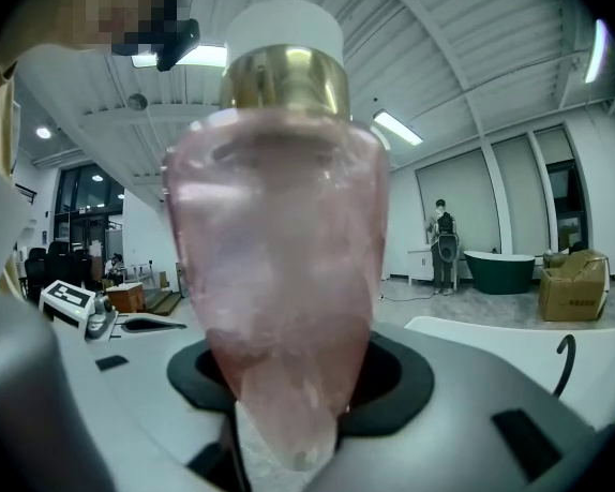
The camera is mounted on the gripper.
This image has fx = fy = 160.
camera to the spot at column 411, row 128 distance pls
about 6.8 feet

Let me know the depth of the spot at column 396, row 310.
about 7.2 feet

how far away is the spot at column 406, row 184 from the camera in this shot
about 11.0 feet

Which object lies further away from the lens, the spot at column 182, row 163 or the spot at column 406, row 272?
the spot at column 406, row 272

